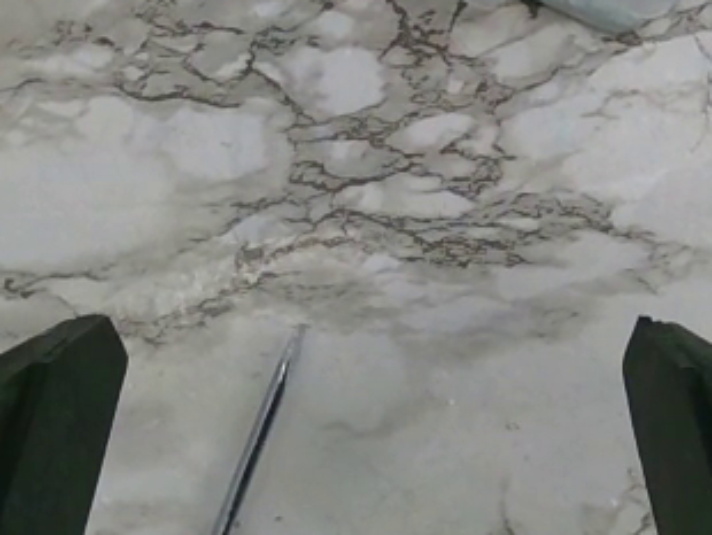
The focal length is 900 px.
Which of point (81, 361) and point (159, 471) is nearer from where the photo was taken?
point (81, 361)

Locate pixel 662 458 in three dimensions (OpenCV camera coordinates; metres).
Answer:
(0.048, 0.030, 0.138)

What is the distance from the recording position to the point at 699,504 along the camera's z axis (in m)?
0.119

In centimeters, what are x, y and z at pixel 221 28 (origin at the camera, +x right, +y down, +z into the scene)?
(-4.2, -7.5, 28.3)

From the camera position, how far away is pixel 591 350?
10.94 inches

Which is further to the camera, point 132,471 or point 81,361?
point 132,471

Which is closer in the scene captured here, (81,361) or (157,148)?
(81,361)

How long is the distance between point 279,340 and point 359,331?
0.081 feet

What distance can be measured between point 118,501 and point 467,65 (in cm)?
17.2

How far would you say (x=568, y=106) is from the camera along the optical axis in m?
0.280

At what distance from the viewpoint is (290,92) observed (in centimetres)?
28.2

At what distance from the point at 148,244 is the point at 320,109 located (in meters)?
0.068

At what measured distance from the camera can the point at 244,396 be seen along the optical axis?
0.917ft

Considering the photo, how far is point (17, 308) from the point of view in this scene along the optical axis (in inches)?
11.09

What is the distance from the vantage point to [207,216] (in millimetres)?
281

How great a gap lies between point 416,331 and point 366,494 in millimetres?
52

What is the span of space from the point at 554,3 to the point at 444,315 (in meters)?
0.103

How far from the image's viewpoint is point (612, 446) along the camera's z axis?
0.277 metres

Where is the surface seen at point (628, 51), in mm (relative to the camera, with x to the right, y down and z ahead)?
(87, -69, 280)

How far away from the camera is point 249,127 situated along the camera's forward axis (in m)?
0.282

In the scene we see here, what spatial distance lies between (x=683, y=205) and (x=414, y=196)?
85 millimetres
